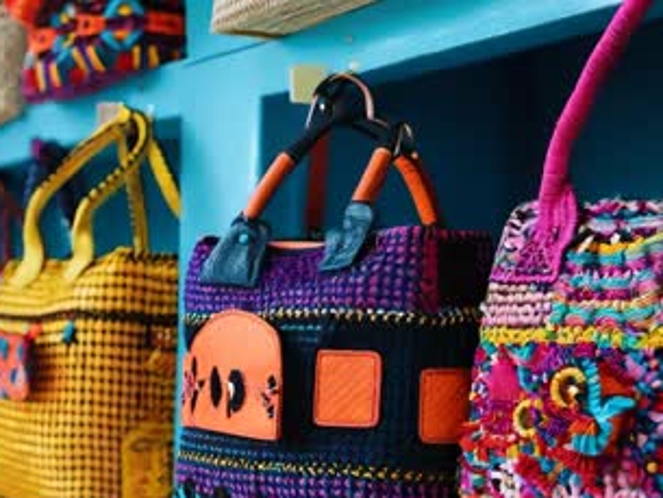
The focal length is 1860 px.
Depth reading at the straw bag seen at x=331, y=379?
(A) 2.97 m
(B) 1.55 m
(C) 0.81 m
(B) 1.55 m
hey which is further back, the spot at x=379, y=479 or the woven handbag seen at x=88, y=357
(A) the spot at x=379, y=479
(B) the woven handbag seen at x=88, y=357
(B) the woven handbag seen at x=88, y=357
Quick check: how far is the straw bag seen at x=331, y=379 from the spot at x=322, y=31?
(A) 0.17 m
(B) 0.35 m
(B) 0.35 m
